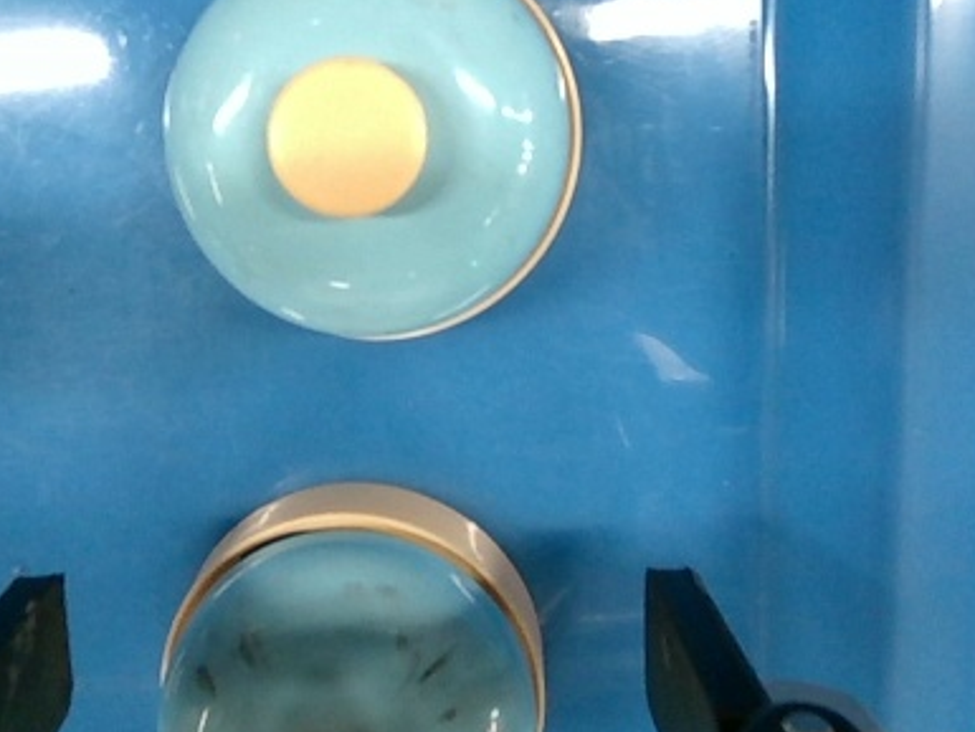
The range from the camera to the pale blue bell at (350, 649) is 139 mm.
